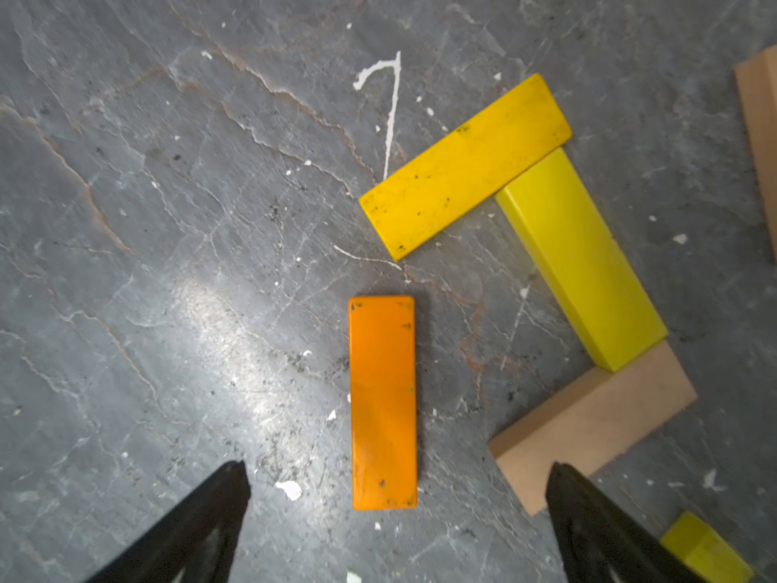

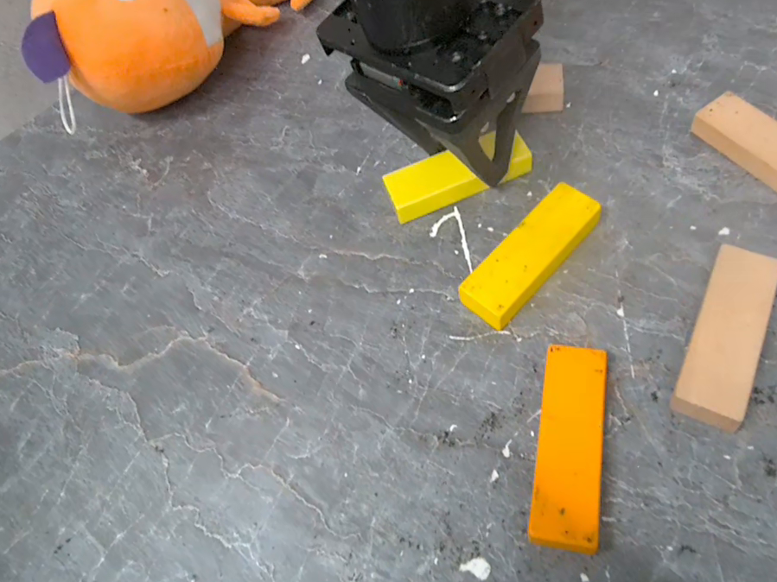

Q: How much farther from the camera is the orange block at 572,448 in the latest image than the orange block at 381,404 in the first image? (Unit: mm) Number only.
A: 120
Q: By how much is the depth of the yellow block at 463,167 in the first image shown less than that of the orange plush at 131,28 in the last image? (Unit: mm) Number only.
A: 246
